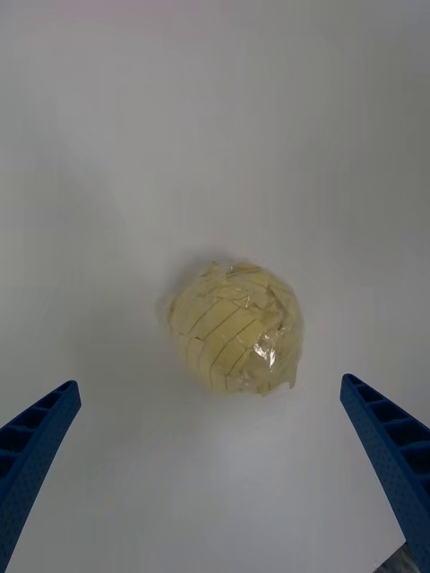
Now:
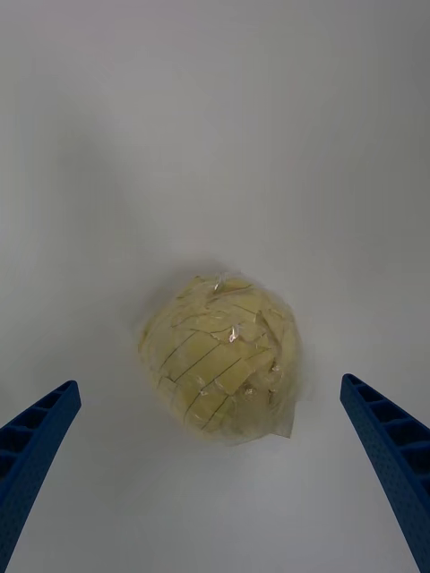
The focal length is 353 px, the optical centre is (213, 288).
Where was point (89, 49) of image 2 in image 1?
[117, 74]
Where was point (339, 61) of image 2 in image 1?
[326, 86]
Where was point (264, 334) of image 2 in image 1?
[273, 302]
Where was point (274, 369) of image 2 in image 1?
[281, 329]
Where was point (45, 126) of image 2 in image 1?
[81, 137]
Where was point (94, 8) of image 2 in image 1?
[122, 40]
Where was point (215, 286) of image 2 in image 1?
[231, 267]
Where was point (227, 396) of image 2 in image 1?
[245, 349]
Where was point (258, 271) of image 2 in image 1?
[262, 260]
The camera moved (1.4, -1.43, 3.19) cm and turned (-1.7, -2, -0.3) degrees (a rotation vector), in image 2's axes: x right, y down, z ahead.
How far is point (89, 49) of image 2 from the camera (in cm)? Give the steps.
Same point in image 1: (117, 74)
Lens distortion: small
Corrected for the turn = (117, 74) rotated by (1.7, 2, 0.3) degrees = (130, 61)
Parallax in x = 130 - 89 = 41 px
Pixels from centre = 130 - 213 = -83 px
Depth = (focal length × move right - pixels from centre × move ahead) / parallax = (353 × 1.4 - (-83) × 3.19) / 41 = (494.2 - (-264.77)) / 41 = 758.97 / 41 = 18.5 cm
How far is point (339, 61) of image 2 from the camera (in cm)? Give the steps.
Same point in image 1: (326, 86)
Lens distortion: small
Corrected for the turn = (326, 86) rotated by (1.7, 2, 0.3) degrees = (343, 70)
Parallax in y = 70 - 61 = 9 px, too small to triangulate
Depth ≈ 19.5 cm
